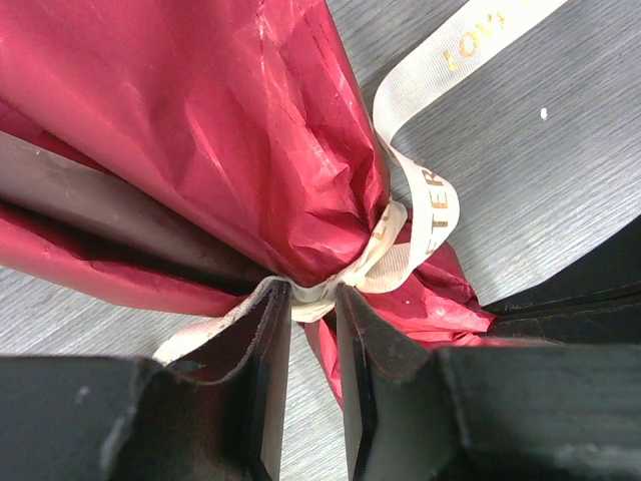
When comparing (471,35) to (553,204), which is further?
(553,204)

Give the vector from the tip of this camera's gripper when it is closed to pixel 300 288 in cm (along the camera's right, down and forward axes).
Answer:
(-0.4, -0.1, 0.0)

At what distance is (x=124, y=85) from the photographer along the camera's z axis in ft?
0.34

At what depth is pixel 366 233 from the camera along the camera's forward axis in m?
0.15

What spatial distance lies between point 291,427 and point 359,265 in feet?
0.47

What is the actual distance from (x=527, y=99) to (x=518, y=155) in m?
0.03

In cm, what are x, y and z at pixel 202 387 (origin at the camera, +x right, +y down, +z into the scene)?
(-1.3, 1.6, 4.2)

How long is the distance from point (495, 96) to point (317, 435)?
214mm

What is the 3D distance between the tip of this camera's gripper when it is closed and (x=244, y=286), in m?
0.03

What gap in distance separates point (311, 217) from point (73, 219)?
2.96 inches

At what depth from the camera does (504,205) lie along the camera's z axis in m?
0.20

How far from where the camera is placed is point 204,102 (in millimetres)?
119

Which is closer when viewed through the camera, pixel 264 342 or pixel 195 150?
pixel 264 342

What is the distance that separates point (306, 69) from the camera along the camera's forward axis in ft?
0.41

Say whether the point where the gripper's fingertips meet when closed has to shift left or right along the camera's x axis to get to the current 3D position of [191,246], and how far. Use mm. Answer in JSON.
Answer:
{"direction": "left", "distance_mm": 42}

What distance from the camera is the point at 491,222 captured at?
20.3 centimetres

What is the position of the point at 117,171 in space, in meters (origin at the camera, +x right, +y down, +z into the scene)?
(-0.058, -0.020, 0.111)

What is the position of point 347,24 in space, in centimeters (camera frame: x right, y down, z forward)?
(1.0, -8.6, 15.5)

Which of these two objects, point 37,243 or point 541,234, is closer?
point 37,243

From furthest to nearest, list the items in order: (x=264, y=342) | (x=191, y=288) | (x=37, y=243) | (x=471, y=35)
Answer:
(x=471, y=35) → (x=191, y=288) → (x=37, y=243) → (x=264, y=342)

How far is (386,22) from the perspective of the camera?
0.514 ft

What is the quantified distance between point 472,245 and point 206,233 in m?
0.14

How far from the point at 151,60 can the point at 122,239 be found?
0.05 metres

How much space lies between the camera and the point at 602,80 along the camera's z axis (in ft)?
0.59

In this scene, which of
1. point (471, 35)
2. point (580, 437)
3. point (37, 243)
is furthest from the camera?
point (471, 35)

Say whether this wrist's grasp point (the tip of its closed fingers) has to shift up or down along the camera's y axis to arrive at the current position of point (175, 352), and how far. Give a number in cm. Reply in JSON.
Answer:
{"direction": "down", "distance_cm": 3.5}

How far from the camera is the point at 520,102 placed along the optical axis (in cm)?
17.9
